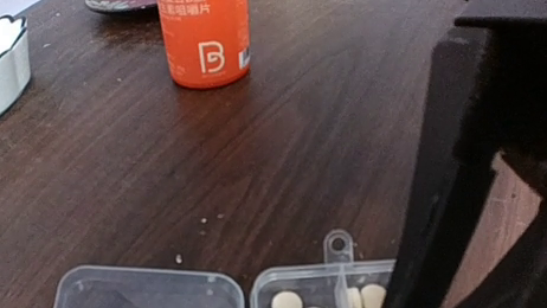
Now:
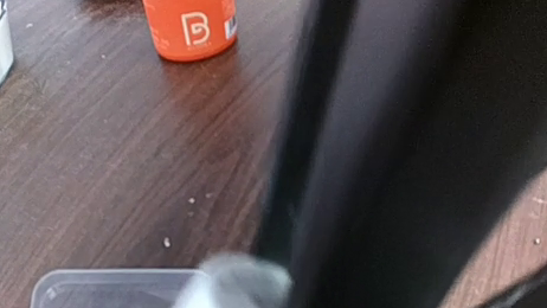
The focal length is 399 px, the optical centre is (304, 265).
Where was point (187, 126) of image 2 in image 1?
[201, 150]
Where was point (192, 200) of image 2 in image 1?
[204, 220]
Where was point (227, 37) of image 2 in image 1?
[241, 67]
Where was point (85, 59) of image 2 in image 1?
[102, 81]
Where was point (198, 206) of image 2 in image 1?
[210, 226]
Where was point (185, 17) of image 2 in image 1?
[202, 45]
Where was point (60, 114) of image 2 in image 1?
[76, 132]
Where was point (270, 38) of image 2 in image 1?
[281, 70]
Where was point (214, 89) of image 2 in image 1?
[227, 116]
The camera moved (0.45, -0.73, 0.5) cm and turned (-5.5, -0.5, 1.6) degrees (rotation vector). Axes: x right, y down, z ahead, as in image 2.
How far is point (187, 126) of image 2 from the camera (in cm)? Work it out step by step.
Same point in image 1: (201, 150)
Lens distortion: too large to triangulate
Estimated depth ~ 18.5 cm
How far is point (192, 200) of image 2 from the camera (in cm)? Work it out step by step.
Same point in image 1: (204, 220)
Lens distortion: small
Without the rotation = (204, 220) rotated by (5.5, 0.5, -1.6) degrees = (204, 184)
Shift in y = 184 - 200 = -16 px
Pixels from centre = 184 - 265 = -81 px
Depth = (focal length * move down - pixels from centre * move ahead) / shift = (399 * (-0.73) - (-81) * 0.5) / (-16) = (-291.27 - (-40.5)) / (-16) = -250.77 / (-16) = 15.7 cm
